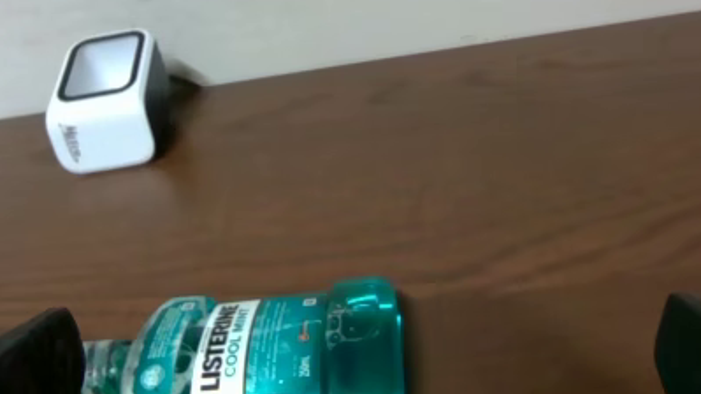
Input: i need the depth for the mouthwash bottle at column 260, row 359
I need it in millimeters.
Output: Approximately 261 millimeters
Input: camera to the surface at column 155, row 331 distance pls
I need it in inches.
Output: Approximately 11.1 inches
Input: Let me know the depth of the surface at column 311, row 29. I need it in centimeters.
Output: Approximately 57.1 centimeters
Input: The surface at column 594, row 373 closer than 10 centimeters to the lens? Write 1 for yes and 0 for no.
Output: 0
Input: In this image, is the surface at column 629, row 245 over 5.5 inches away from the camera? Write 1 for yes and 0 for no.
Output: 1
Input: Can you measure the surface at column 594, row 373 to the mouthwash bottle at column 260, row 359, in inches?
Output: Approximately 6.0 inches
